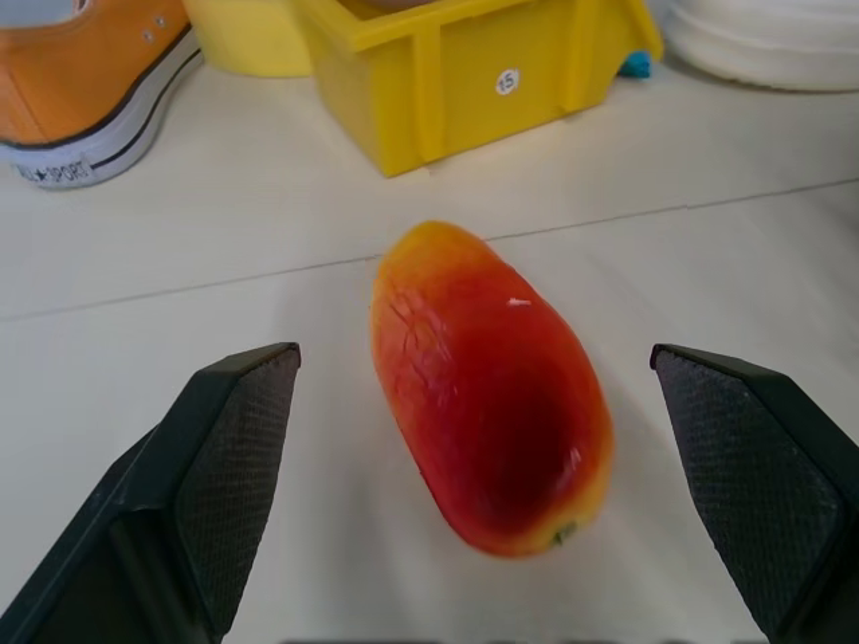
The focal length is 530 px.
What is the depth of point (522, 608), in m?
0.136
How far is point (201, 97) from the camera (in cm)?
34.5
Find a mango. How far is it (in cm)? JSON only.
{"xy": [490, 383], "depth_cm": 13.4}
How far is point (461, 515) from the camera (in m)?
0.128
